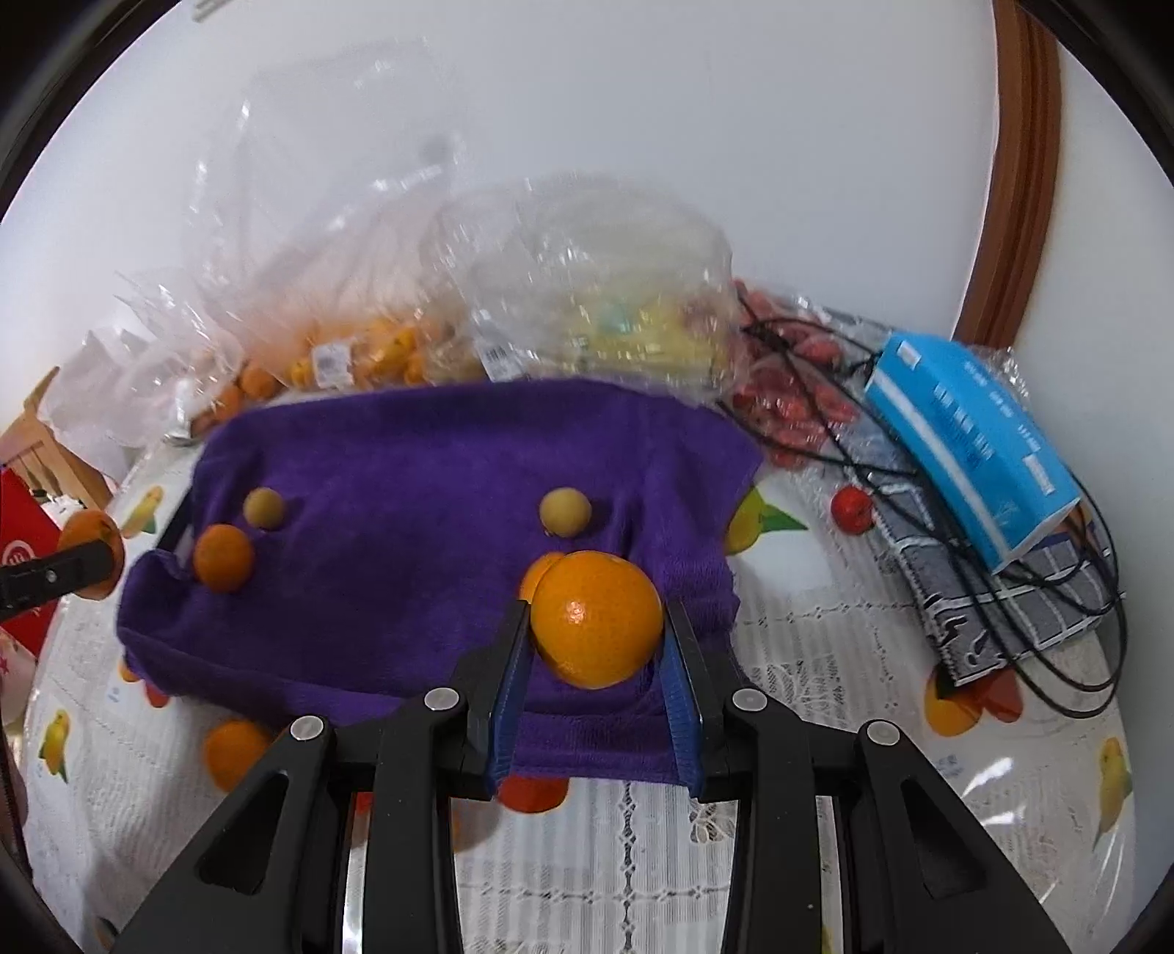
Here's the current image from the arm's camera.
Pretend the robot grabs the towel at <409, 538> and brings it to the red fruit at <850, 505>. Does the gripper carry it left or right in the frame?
right
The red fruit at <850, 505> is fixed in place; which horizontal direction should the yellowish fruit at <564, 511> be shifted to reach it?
right
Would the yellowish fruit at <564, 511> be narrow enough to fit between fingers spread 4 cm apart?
yes
